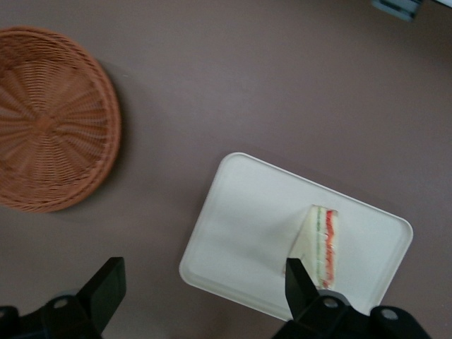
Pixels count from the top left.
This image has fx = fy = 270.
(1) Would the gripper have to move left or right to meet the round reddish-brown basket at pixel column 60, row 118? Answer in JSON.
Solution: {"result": "left"}
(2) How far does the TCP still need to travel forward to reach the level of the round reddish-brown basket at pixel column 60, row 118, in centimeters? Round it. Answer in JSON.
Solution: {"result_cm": 33}
